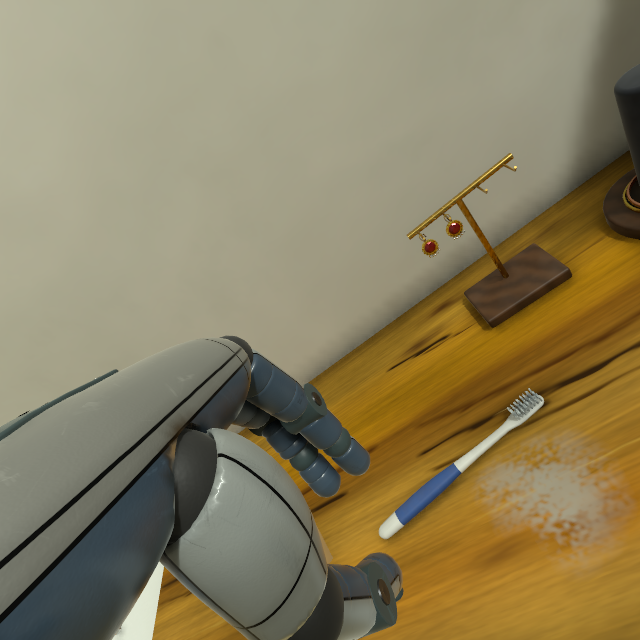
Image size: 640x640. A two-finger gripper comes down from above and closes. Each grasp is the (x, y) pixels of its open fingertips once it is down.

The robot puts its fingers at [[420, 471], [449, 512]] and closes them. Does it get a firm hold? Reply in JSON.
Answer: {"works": true}

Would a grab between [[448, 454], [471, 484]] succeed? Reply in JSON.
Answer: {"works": true}

